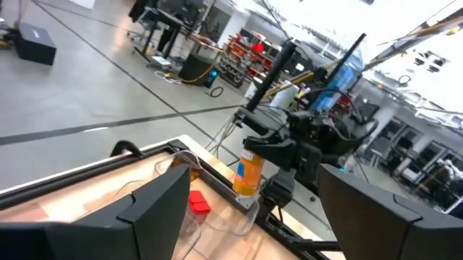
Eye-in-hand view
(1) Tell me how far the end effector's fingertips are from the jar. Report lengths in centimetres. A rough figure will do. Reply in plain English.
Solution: The fingertips are 36 centimetres from the jar.
